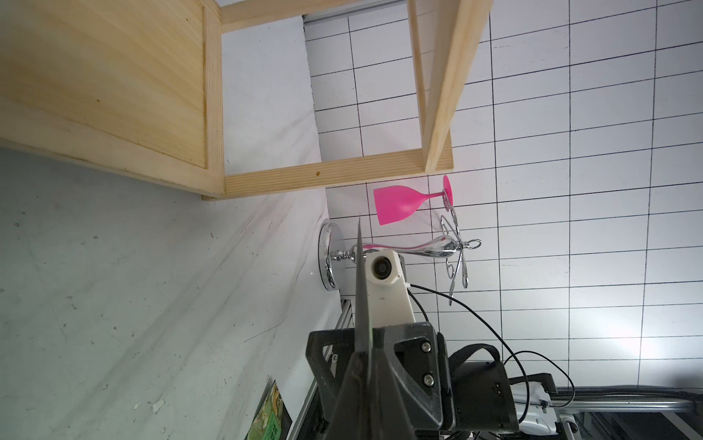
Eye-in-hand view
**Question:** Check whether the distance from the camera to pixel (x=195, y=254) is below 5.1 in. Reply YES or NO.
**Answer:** NO

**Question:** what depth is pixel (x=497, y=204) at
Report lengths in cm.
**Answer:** 62.5 cm

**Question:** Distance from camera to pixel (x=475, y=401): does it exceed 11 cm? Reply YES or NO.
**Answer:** YES

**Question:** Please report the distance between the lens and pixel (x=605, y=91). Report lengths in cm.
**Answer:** 55.3 cm

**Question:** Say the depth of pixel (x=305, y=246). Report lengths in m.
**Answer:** 0.475 m

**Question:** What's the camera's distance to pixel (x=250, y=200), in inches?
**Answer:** 12.3 in

